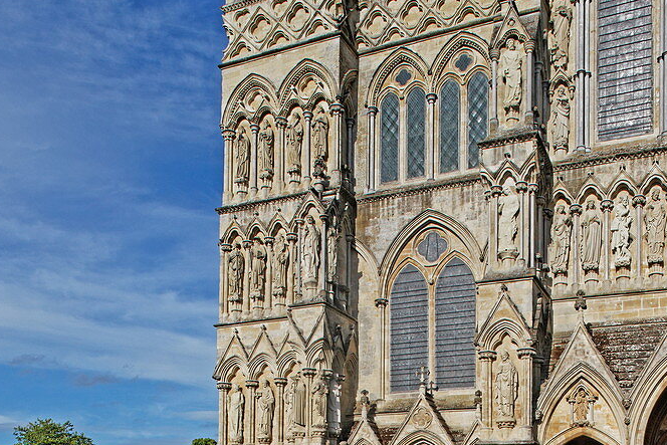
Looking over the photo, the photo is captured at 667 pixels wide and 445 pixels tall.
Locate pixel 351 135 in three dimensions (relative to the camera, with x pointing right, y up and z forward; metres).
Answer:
(0.52, 2.54, 29.31)

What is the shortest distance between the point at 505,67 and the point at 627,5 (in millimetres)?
3793

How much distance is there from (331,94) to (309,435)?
946 centimetres

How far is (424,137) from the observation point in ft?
93.2

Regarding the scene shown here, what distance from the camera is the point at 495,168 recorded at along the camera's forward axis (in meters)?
25.5

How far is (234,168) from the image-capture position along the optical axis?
30203 millimetres

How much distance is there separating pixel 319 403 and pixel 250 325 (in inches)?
135

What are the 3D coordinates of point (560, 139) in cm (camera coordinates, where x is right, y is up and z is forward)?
(605, 223, 2661)

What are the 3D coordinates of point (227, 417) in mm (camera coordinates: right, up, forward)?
(-2950, -5445, 28314)

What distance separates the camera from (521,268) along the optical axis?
24.6 metres

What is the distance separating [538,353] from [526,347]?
0.46 m

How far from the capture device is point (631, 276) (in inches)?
970

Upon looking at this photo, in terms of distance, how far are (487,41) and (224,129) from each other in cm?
843

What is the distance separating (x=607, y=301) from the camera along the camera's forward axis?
24.7 meters

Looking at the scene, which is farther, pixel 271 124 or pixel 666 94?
pixel 271 124

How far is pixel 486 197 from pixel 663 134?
4743mm

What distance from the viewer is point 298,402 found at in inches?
1052

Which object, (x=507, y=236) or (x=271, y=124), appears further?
(x=271, y=124)

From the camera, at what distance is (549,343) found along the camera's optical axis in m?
25.0

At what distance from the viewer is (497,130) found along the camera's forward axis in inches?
1023

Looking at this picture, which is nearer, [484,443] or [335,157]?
[484,443]
